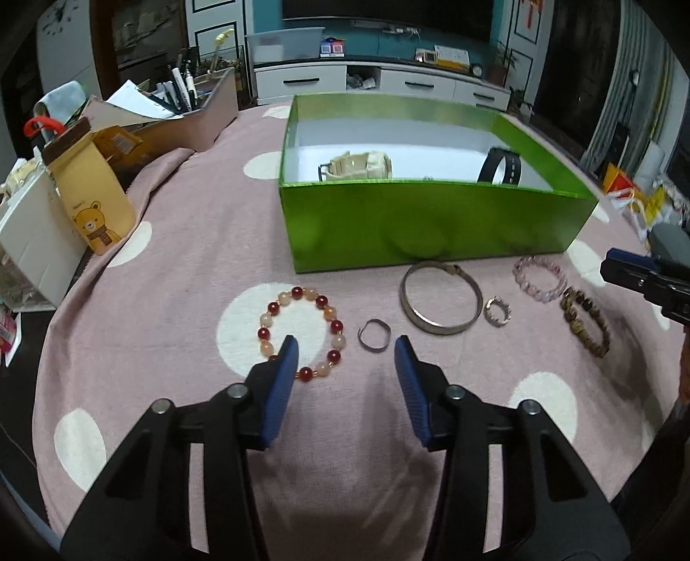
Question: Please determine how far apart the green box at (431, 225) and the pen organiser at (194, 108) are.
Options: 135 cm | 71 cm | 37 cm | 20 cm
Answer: 37 cm

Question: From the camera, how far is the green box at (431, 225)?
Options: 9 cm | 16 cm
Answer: 16 cm

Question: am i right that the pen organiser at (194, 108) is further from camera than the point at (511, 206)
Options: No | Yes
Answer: Yes

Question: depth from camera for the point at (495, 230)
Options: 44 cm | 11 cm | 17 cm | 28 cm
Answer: 17 cm

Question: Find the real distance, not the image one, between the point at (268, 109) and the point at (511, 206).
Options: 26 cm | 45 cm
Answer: 45 cm

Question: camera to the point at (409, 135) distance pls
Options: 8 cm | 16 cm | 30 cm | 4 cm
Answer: 30 cm

